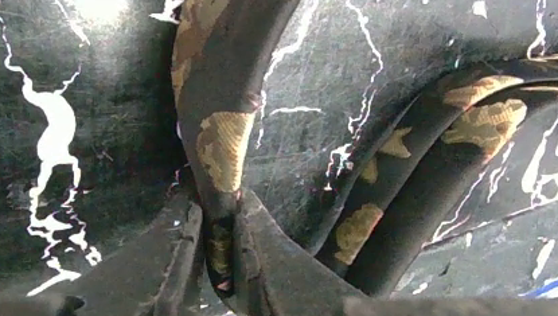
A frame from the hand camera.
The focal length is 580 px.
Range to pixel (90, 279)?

8.5cm from the camera.

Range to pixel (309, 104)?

16.4cm from the camera.

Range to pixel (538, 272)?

31.7cm from the camera.

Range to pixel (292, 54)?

15.1cm from the camera.

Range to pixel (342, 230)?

19.3cm from the camera.

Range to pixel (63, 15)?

11.3cm from the camera.

